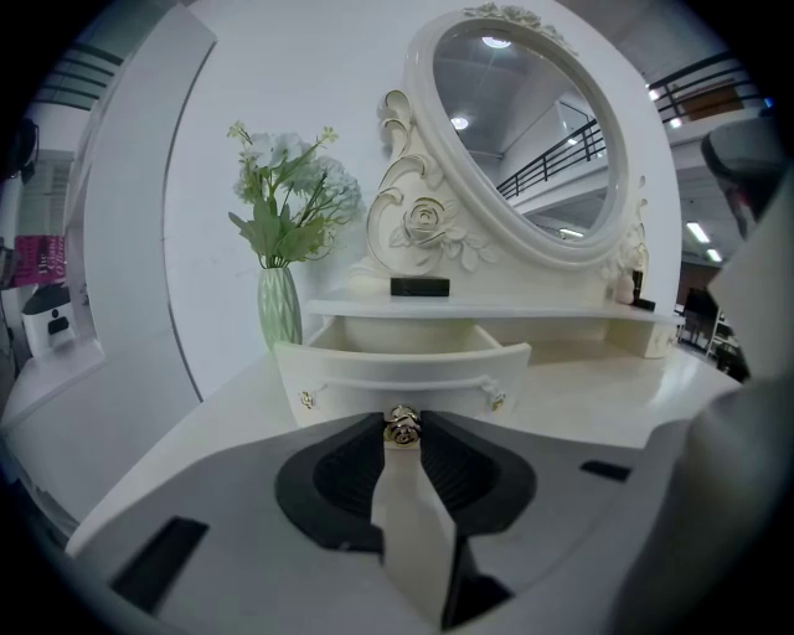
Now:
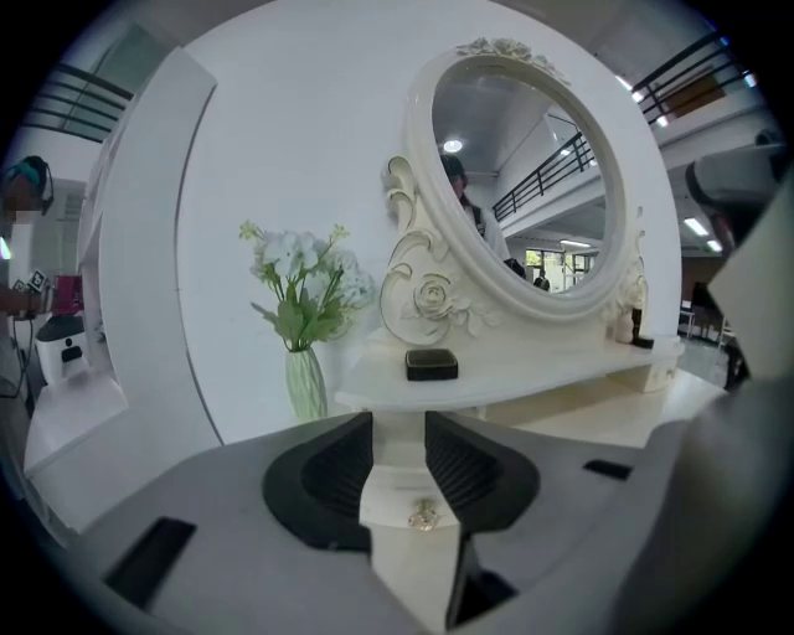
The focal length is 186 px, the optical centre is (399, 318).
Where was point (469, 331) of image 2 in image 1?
[463, 265]
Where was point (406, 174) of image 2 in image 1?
[403, 107]
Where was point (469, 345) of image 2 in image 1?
[463, 279]
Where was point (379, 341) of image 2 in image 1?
[364, 270]
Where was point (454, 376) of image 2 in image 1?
[445, 295]
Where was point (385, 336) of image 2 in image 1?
[371, 265]
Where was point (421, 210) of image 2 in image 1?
[416, 138]
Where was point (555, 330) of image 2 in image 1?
[554, 277]
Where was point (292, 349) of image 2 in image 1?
[266, 265]
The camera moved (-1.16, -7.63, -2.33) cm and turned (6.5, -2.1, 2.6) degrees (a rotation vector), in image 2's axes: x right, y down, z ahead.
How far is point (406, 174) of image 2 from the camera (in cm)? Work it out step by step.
Same point in image 1: (403, 107)
Lens distortion: too large to triangulate
Estimated depth ~ 25.2 cm
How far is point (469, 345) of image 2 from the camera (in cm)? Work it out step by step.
Same point in image 1: (463, 279)
Lens distortion: small
Without the rotation = (463, 279) rotated by (-6.5, 2.1, -2.6) degrees = (468, 297)
Parallax in y = 297 - 345 = -48 px
Pixels from centre = 297 - 318 = -21 px
Depth = (focal length * move down - pixels from centre * move ahead) / parallax = (186 * (-7.63) - (-21) * (-2.33)) / (-48) = (-1419.18 - 48.93) / (-48) = -1468.11 / (-48) = 30.6 cm
